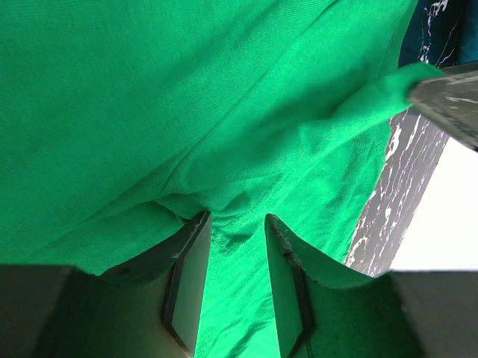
left shift needed to align gripper with the green cloth seen at (151, 112)?
1: Yes
2: No
1
